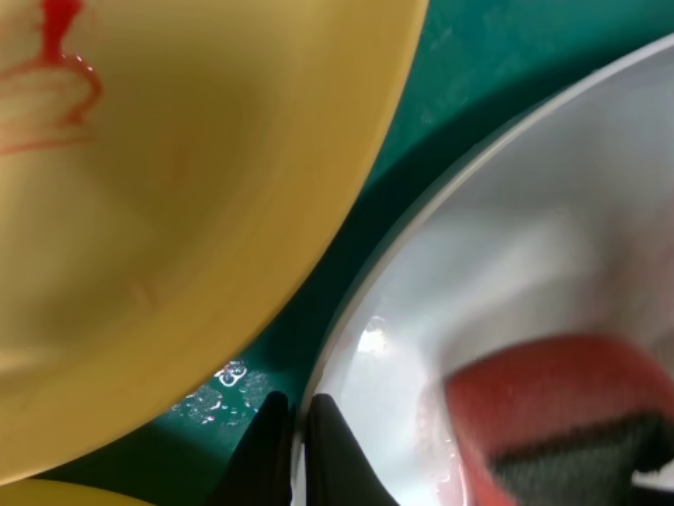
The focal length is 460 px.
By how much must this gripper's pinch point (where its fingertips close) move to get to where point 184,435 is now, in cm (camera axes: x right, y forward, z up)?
(-2.8, 1.2, -1.0)

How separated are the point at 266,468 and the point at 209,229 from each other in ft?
0.152

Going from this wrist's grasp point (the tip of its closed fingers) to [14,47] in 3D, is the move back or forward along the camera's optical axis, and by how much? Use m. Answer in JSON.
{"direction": "back", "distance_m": 0.022}

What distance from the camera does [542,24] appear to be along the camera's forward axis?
0.090 metres

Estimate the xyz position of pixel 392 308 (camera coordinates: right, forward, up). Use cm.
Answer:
(1.2, 10.4, -1.2)

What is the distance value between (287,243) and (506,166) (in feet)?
0.161

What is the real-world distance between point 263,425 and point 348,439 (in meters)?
0.015

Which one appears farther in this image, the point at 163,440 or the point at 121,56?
the point at 163,440

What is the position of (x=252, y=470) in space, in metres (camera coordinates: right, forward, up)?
(-0.012, 0.062, -0.030)

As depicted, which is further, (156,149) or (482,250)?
(482,250)

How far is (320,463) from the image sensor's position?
65 mm

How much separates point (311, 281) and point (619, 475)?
73mm

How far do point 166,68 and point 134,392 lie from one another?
0.064 metres

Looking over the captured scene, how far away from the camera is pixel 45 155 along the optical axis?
0.079 m

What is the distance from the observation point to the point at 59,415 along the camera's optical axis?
0.088 meters

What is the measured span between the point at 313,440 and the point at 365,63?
0.066 m

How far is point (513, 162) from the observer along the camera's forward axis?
0.099m

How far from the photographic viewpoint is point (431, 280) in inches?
4.08

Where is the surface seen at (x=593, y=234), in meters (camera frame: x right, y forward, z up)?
(0.059, 0.111, 0.004)

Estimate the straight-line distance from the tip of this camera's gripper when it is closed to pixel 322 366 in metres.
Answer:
0.015

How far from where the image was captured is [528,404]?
0.106 meters

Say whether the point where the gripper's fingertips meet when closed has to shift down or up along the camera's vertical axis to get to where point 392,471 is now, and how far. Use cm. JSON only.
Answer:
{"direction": "down", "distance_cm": 2.3}

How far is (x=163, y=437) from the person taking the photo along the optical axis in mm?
106

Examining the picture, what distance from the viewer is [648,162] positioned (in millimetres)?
107
